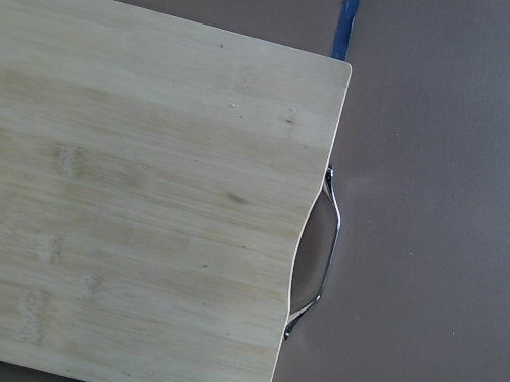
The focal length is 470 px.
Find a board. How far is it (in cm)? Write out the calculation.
Position in the image: (156, 145)
Edge pixels: (73, 378), (167, 15)
Size in pixels = sqrt((167 - 73)^2 + (378 - 15)^2) = 375 px
Actual size ≈ 24.2 cm
Distance from the camera = focal length * actual size / size in pixels = 470 * 24.2 / 375 = 30.3 cm
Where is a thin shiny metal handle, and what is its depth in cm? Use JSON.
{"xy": [326, 188], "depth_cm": 31.0}
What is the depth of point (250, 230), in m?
0.30
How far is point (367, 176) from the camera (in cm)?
31.1
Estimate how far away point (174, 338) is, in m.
0.31
